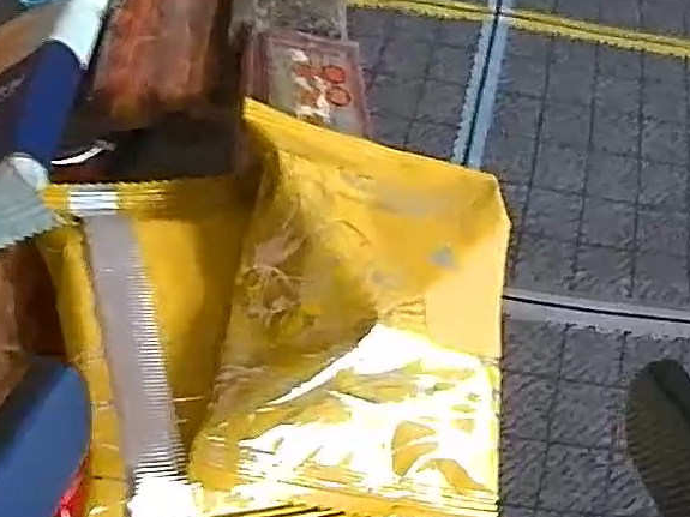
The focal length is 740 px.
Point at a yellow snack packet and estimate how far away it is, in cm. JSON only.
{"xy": [358, 389], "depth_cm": 14.6}
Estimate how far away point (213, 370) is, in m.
0.152
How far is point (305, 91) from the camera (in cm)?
20.5
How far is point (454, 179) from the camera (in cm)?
19.6
